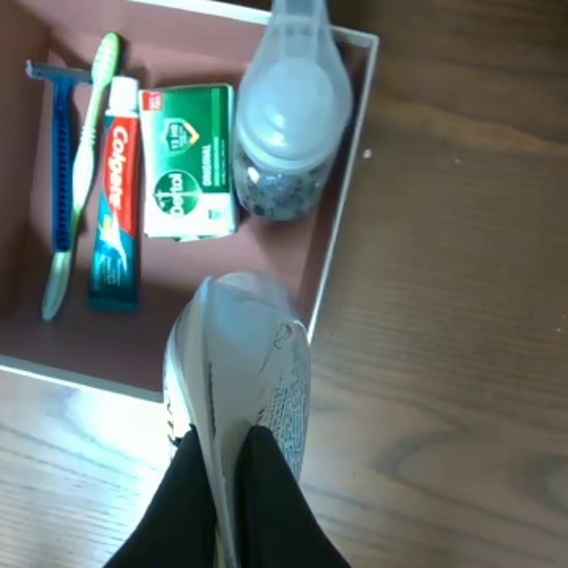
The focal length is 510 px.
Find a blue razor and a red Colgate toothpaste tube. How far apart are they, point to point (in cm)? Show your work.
Blue razor: at (67, 78), depth ≈ 30.8 cm
Red Colgate toothpaste tube: at (115, 251), depth ≈ 32.7 cm
Offset across the image ≈ 10.7 cm
Depth offset = 32.7 − 30.8 = 1.9 cm
Total distance = √(offset across the image² + depth offset²) = √(10.7² + 1.9²) = 10.9 cm
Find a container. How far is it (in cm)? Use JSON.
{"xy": [95, 349], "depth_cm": 31.5}
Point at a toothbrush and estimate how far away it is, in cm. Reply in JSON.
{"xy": [104, 60], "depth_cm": 30.4}
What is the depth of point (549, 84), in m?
0.303
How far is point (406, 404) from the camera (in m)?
0.342
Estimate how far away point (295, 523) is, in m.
0.061
